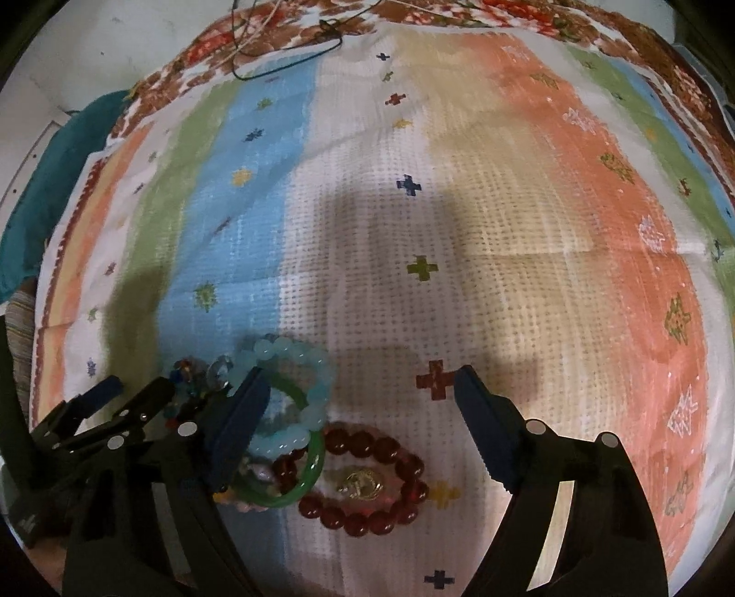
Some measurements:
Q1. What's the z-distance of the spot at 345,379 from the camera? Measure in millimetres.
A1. Maybe 139 mm.

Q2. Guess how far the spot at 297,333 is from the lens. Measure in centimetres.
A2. I'd say 15.2 cm.

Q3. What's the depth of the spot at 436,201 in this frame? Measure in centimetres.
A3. It's about 16.1 cm away.

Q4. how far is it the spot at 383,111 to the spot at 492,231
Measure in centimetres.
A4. It's about 14.4 cm.

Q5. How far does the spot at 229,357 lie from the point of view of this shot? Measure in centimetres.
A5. Roughly 15.7 cm from the viewpoint.

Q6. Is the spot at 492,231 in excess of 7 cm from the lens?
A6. Yes

